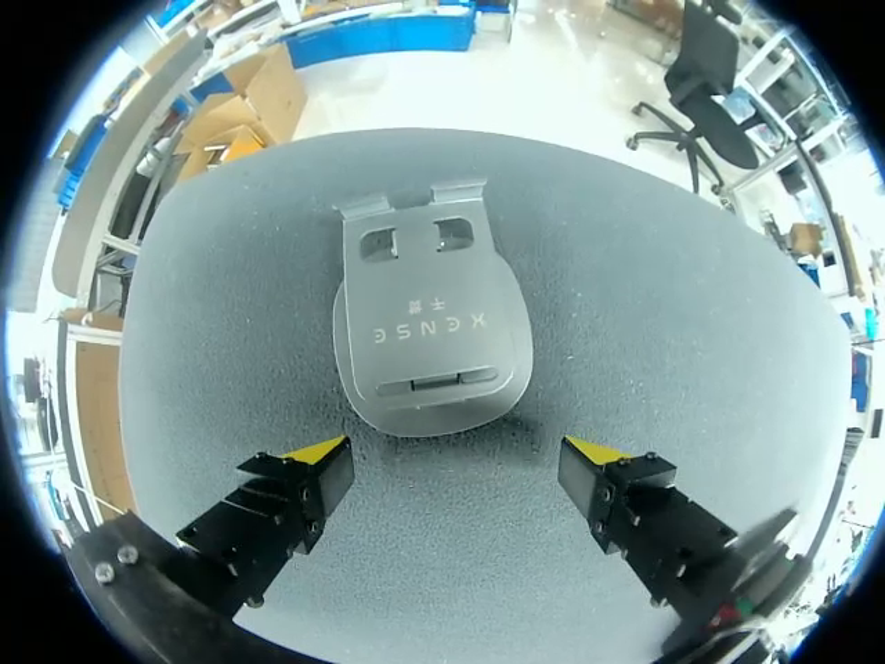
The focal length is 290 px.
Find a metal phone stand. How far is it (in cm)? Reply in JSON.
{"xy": [432, 325], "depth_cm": 10.4}
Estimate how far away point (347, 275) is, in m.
0.10
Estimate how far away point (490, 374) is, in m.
0.10
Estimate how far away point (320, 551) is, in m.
0.12
